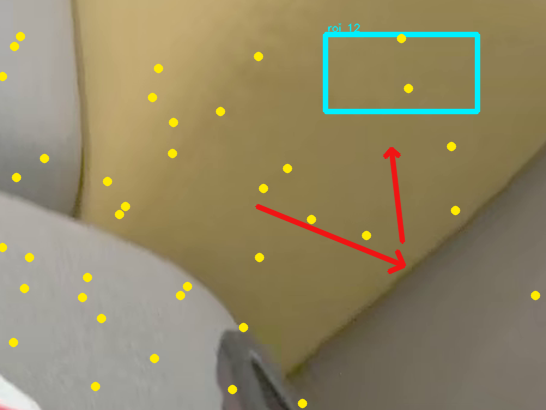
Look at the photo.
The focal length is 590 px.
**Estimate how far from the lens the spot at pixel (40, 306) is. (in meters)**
0.318 metres

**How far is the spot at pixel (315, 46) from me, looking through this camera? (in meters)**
0.470 metres

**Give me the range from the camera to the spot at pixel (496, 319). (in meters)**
0.582 metres

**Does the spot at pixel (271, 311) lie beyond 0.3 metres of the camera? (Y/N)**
Y

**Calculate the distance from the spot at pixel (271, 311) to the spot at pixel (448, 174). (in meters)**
0.196 metres

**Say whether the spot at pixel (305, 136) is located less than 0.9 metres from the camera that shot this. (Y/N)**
Y

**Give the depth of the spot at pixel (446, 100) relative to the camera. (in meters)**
0.527 metres

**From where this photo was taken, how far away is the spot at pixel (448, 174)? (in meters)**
0.572 metres

